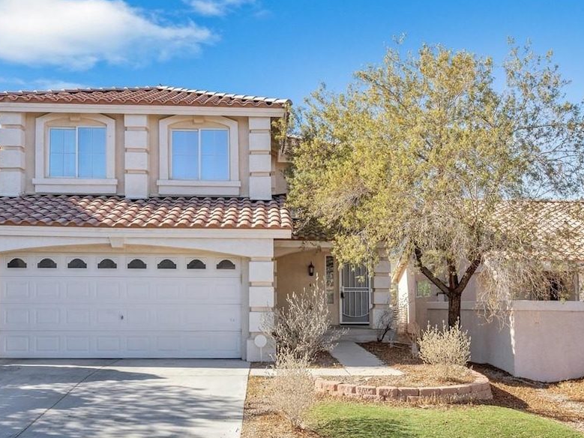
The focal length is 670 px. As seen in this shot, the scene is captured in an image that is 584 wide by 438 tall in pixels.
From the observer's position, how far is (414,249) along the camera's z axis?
13.8 metres

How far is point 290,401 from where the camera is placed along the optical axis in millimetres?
8500

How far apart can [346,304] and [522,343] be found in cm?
685

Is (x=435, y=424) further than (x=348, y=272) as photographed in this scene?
No

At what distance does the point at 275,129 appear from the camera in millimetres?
16934

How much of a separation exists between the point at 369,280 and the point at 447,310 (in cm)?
278

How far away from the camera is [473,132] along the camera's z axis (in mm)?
12267

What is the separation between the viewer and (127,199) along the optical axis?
1573 cm

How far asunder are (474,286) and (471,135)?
9.42 metres

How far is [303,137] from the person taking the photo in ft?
54.7

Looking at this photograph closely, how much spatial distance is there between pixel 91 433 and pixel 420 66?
9.06 metres

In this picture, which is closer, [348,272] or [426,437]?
[426,437]

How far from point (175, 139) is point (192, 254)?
10.6 feet

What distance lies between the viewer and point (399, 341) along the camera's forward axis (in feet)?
59.0

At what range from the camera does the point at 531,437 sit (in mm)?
8768

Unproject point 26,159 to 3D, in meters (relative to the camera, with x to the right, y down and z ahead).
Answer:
(-6.38, -1.43, 15.99)

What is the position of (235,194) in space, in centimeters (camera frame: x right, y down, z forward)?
(-138, -59, 1623)

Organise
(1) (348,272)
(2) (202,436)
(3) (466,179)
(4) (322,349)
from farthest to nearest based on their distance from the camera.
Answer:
(1) (348,272), (4) (322,349), (3) (466,179), (2) (202,436)

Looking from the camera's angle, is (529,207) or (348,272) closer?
(529,207)

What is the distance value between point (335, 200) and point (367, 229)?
917 mm

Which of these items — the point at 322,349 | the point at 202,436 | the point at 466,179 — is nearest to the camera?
the point at 202,436

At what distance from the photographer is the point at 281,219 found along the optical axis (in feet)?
47.4

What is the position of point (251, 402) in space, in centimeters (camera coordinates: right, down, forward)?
(-62, 281, 1028)
